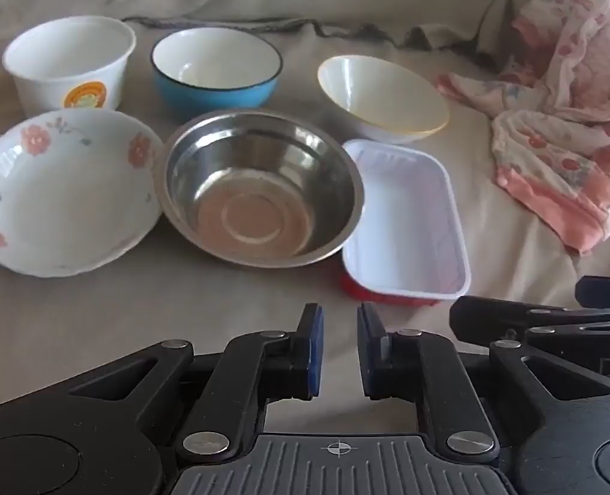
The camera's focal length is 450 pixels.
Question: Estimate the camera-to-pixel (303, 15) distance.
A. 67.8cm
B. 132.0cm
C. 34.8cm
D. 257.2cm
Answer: A

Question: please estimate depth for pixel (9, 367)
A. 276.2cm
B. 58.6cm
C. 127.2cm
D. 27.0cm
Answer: D

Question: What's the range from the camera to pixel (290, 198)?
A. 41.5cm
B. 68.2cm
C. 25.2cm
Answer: A

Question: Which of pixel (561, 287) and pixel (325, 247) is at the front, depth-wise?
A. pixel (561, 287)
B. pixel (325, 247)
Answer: B

